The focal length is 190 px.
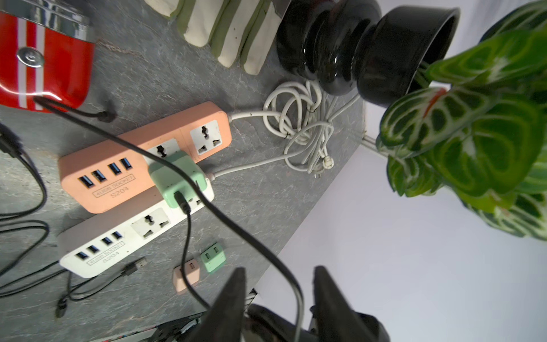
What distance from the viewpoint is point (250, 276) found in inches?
24.00

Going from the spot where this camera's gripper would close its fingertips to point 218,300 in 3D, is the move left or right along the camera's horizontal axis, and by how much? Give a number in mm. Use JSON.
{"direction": "left", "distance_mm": 22}

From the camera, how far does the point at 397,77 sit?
176 millimetres

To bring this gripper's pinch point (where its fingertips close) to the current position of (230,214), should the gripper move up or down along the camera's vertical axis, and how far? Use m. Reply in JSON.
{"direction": "down", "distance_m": 0.036}

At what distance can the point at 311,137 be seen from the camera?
1.226 feet

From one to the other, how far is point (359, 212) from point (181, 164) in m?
0.673

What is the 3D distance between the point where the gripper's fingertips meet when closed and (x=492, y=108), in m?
0.144

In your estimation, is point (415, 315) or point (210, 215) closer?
point (210, 215)

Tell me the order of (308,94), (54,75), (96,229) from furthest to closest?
(308,94) → (96,229) → (54,75)

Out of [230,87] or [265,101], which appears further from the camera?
[265,101]

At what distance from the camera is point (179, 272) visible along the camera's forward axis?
0.339 meters

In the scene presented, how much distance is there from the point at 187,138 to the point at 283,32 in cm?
18.0

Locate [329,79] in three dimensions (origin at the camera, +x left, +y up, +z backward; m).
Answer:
(-0.065, 0.101, -0.235)

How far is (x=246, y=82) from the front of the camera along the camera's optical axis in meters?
0.263

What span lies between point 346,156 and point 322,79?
1.623 feet

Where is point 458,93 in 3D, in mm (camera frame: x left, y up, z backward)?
(-111, 43, -116)

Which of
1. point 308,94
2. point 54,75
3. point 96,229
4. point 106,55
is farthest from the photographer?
point 308,94

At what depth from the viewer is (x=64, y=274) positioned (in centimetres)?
22.0

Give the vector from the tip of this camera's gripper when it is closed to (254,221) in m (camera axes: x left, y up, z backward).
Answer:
(0.051, -0.069, -0.368)

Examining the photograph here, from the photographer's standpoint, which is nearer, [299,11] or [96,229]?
[96,229]

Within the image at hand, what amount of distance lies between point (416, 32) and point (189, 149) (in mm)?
242

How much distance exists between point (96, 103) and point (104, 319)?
1.022 feet

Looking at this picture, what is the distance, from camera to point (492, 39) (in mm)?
81

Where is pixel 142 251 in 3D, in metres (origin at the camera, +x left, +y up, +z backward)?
(0.194, -0.114, -0.279)

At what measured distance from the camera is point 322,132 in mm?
375

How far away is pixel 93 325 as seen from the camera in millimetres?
283

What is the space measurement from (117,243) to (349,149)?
654 millimetres
